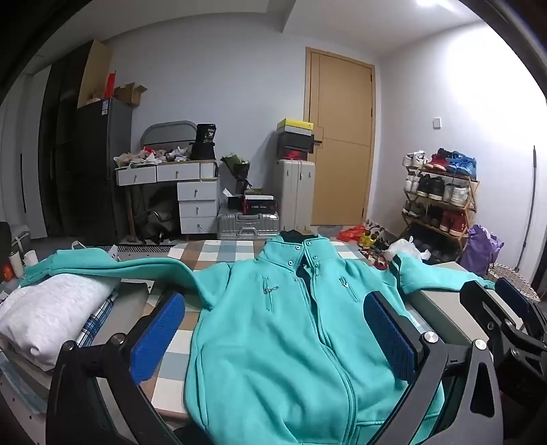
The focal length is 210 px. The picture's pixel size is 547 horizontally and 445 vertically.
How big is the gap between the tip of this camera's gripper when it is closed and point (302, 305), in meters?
0.340

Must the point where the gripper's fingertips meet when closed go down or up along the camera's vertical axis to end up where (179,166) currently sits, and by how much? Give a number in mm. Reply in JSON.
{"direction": "up", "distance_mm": 559}

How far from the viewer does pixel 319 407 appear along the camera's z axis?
0.209m

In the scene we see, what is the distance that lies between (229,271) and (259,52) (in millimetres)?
2155

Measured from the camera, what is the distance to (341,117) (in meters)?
1.912

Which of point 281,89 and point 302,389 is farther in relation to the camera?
point 281,89

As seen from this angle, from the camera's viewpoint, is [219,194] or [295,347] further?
[219,194]

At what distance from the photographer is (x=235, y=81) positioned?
1.622m

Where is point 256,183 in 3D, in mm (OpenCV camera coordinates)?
(-172, -495, 2033)

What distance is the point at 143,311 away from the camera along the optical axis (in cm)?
36.5

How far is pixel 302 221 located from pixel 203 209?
822 millimetres

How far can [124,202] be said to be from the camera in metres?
1.567

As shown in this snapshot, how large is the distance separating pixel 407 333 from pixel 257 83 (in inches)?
86.98

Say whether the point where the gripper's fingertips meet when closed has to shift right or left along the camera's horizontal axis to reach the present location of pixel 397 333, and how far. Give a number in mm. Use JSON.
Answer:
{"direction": "right", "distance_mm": 52}

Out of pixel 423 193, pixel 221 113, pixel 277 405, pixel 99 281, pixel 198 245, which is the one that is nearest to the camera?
pixel 277 405

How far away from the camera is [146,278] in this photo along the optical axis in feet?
1.267

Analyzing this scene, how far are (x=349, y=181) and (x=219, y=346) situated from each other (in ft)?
7.301

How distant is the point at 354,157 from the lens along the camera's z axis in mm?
2086

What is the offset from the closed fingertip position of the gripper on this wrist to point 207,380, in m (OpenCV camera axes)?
(-0.098, 0.183, 0.116)

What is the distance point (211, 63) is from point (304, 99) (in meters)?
1.019

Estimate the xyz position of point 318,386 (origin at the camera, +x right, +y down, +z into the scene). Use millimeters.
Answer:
(65, 223, 242)

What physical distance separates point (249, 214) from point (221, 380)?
1.293 meters

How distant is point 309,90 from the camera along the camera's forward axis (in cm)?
176.5

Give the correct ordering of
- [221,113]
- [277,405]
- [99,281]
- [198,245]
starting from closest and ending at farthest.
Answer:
[277,405] → [99,281] → [198,245] → [221,113]

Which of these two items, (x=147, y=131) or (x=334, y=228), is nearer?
(x=147, y=131)

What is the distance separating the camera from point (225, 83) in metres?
1.608

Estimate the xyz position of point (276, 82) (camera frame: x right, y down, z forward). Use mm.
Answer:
(24, -1498, 1688)
